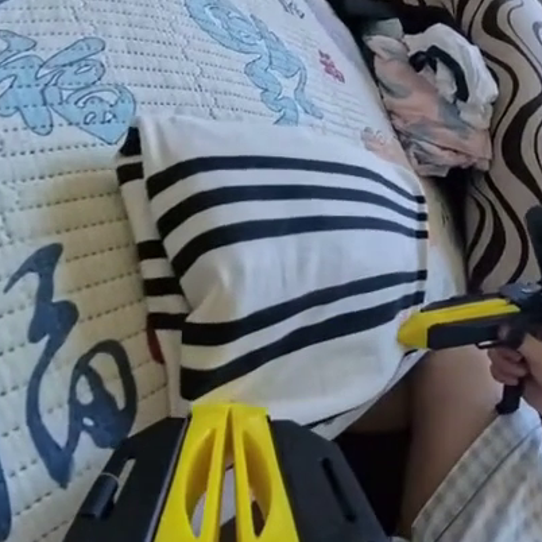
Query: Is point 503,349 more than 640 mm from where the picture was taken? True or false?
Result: False.
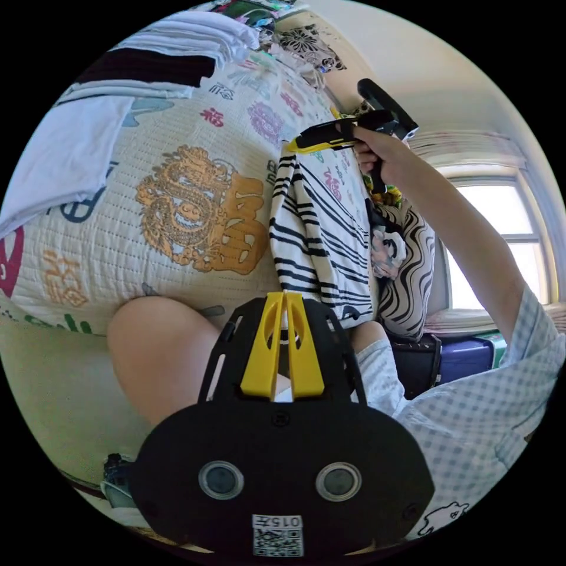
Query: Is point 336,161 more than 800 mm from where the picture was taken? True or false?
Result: False.
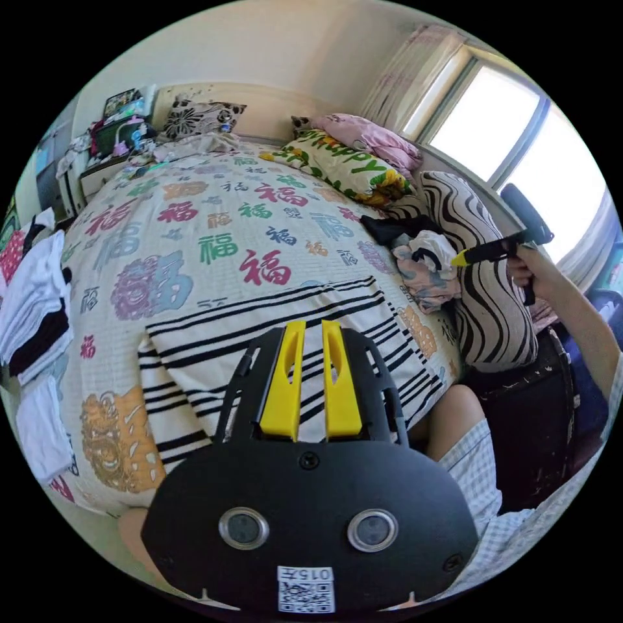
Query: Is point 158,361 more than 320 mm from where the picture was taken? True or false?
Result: False.
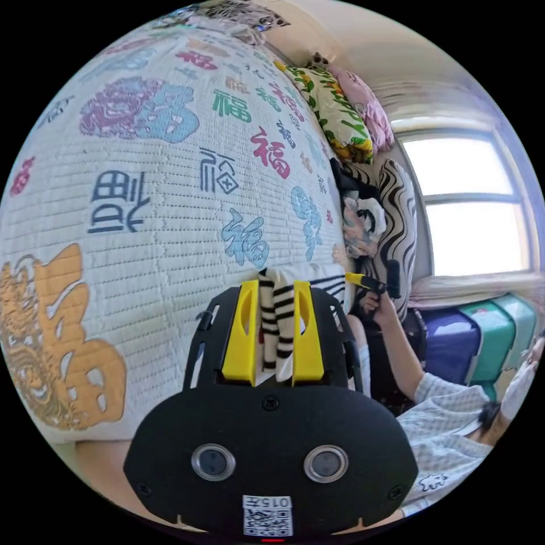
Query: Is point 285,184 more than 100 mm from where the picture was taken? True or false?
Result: True.
